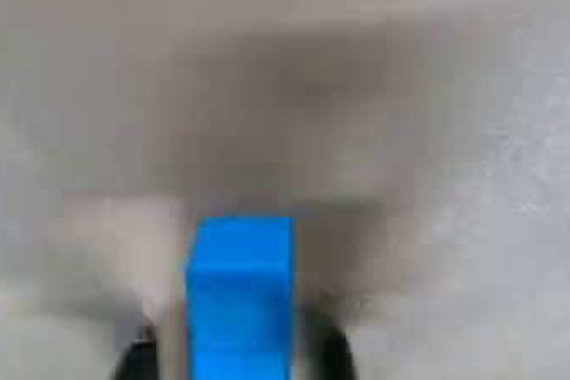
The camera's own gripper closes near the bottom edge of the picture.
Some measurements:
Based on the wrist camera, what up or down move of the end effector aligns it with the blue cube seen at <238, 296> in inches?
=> Up by 1.2 inches
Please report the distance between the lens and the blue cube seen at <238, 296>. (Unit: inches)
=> 4.7 inches
